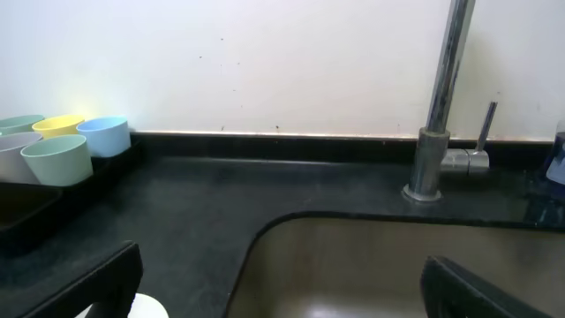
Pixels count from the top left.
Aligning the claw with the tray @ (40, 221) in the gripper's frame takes 29 cm to the left and 15 cm down.
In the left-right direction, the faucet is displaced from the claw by 19 cm to the right.
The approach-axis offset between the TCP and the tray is 19 cm.
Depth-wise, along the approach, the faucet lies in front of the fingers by 25 cm.
